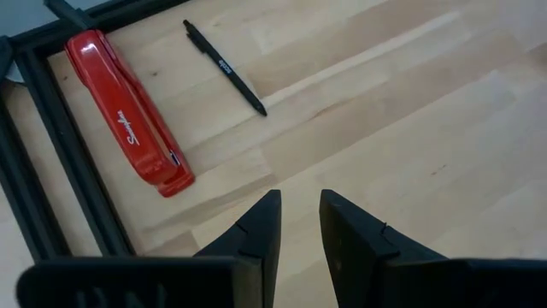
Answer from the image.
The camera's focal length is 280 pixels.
[request] Give an estimate of the distance between the black frame rail at (x=59, y=154) and the red stapler at (x=128, y=111). Answer in a sentence.
[reply] I get 9.8 centimeters.
[request] How far off is the black frame rail at (x=59, y=154) from whoever took this picture? Answer in a sentence.
[reply] The depth is 27.7 centimeters.
[request] Judging from the image, how far is the spot at (x=377, y=199) from the spot at (x=45, y=67)? Tell me briefly.
[reply] Close to 39.4 centimeters.
